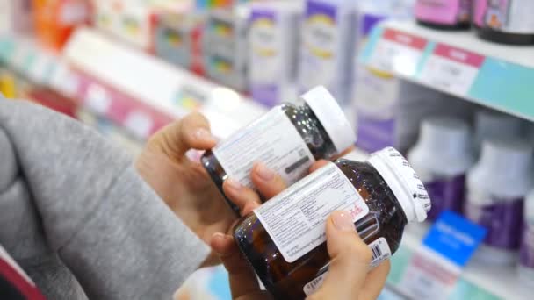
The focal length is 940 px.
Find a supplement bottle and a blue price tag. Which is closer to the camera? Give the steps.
Supplement bottle: pixel (284, 141), depth ≈ 70.3 cm
Blue price tag: pixel (454, 238), depth ≈ 83.2 cm
Depths: 70.3 < 83.2
Closer to the camera: supplement bottle
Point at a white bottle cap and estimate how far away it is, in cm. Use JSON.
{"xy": [402, 182], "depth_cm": 64.4}
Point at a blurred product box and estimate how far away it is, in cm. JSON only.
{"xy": [227, 46], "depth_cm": 116.2}
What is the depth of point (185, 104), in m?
1.170
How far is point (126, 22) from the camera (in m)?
1.358
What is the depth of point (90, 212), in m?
0.587
